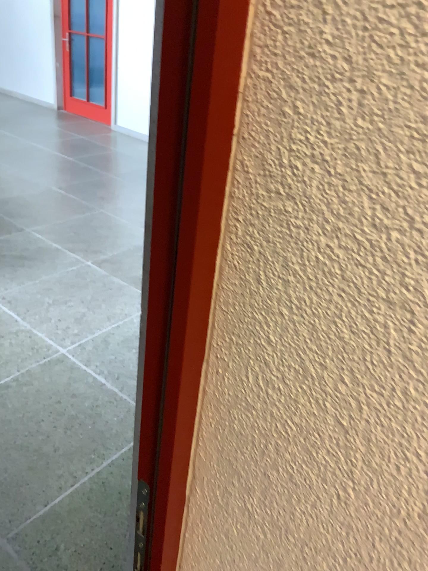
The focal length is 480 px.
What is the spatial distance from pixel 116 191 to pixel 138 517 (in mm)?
4083

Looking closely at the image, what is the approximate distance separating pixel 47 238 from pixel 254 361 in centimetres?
336

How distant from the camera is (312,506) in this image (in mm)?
385

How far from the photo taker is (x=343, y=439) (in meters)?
0.34

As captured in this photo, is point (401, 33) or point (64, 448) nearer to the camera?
point (401, 33)

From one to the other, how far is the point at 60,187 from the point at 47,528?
11.2ft

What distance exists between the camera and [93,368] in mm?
2301

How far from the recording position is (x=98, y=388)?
7.18 ft

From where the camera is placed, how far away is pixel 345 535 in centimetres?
37

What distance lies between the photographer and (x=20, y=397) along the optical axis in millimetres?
2088

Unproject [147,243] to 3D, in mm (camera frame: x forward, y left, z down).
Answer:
(407, 56, -31)

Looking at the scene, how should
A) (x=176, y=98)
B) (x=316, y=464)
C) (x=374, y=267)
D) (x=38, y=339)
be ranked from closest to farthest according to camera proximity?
(x=374, y=267) < (x=176, y=98) < (x=316, y=464) < (x=38, y=339)

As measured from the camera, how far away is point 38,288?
2887mm

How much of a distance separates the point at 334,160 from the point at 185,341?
192 mm

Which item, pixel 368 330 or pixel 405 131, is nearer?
pixel 405 131

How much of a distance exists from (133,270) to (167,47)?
2.96m

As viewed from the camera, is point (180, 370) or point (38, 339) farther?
point (38, 339)

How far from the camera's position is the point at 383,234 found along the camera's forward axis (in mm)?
277

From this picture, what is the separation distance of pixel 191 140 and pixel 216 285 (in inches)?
4.8

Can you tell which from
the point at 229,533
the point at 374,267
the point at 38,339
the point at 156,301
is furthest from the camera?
the point at 38,339

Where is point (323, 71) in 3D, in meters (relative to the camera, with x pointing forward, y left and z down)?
(0.27, -0.06, -0.12)

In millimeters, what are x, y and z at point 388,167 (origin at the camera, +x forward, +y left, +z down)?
(263, -96, -62)

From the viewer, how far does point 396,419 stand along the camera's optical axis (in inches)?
12.1
